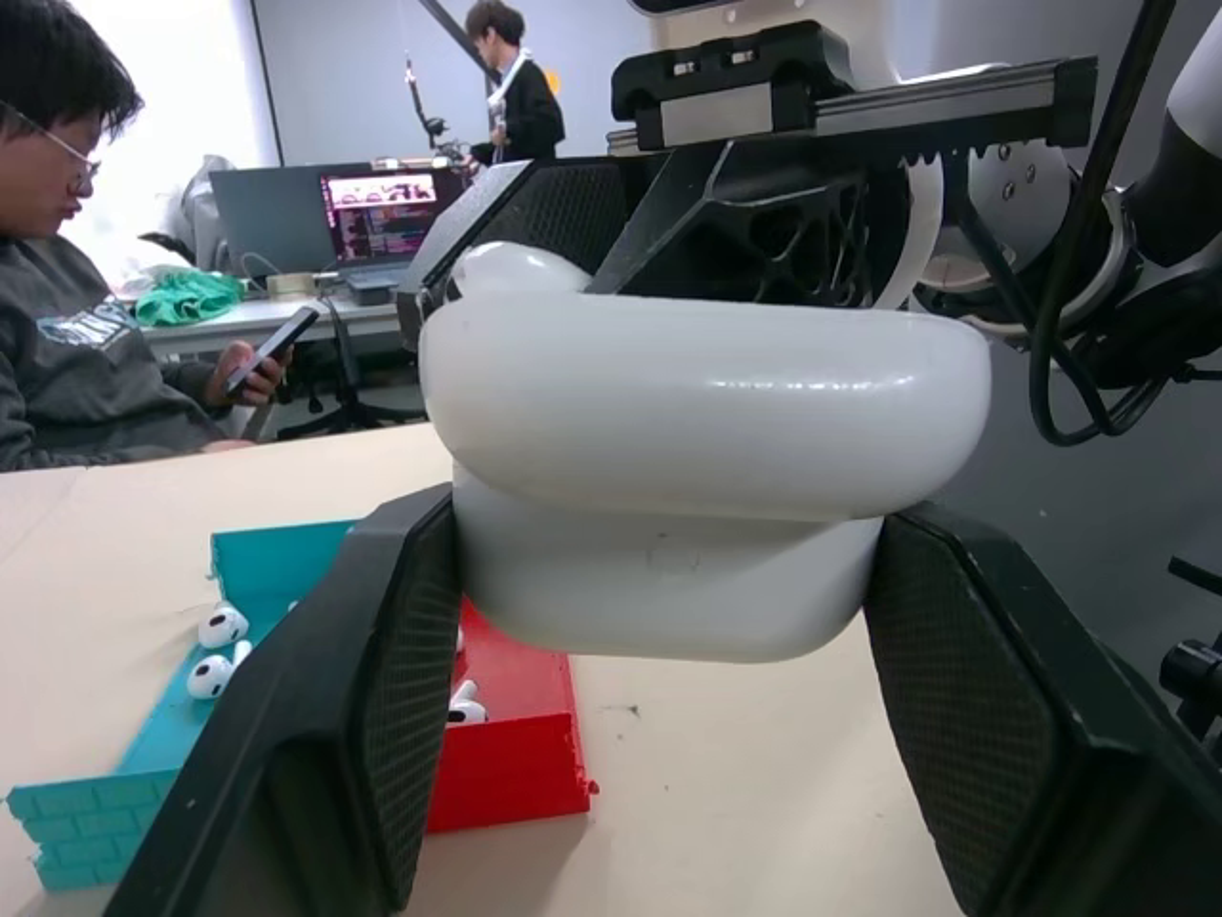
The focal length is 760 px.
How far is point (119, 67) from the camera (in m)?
0.85
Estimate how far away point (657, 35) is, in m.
0.14
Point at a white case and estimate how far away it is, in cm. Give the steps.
Pixel: (695, 470)
Edges: (437, 432), (901, 509)
Size in the image = √((901 - 437)² + (509 - 432)²) = 470 px
Real size ≈ 4.5 cm
Depth = focal length · real size / size in the image = 760 · 4.5 / 470 = 7.3 cm
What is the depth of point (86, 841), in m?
0.21
